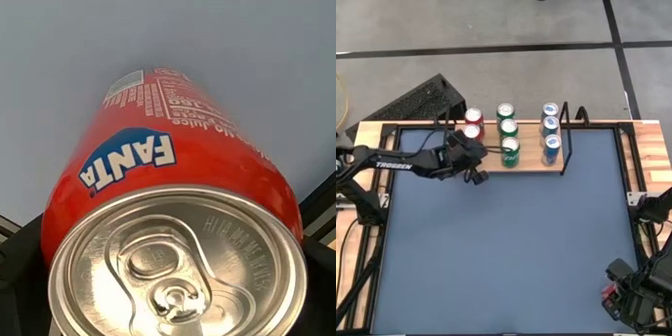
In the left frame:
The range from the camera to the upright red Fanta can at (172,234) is 65 mm.
